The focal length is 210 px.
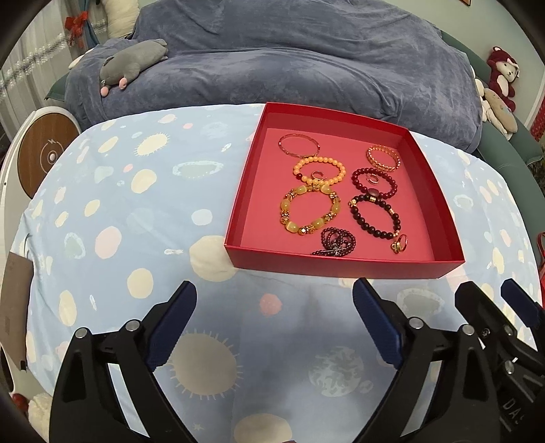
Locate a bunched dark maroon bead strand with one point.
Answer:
(335, 242)

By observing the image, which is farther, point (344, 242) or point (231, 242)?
point (344, 242)

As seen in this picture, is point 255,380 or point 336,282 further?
point 336,282

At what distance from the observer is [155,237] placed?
0.689 ft

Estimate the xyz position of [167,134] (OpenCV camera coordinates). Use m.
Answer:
(-0.189, -0.156, 0.318)

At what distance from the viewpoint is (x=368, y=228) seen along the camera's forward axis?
0.22 m

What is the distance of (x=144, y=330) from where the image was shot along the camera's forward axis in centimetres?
6.5

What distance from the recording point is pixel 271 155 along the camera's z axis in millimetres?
282

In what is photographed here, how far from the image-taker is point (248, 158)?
212 mm

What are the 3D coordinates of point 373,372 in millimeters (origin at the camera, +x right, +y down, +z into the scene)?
(94, 140, 141)

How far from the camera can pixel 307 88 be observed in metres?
0.66

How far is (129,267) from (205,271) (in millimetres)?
93

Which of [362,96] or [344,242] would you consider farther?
[362,96]

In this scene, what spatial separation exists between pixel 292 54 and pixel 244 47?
303mm

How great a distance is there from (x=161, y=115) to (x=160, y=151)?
144mm

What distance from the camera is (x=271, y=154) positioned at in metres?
0.28

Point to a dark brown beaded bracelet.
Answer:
(375, 218)

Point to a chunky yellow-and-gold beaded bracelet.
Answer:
[307, 210]

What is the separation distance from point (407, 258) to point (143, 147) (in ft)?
1.41

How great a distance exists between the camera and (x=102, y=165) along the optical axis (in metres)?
0.28

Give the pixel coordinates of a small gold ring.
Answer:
(399, 243)

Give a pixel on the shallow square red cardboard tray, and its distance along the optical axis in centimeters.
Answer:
(340, 264), 16.1 centimeters
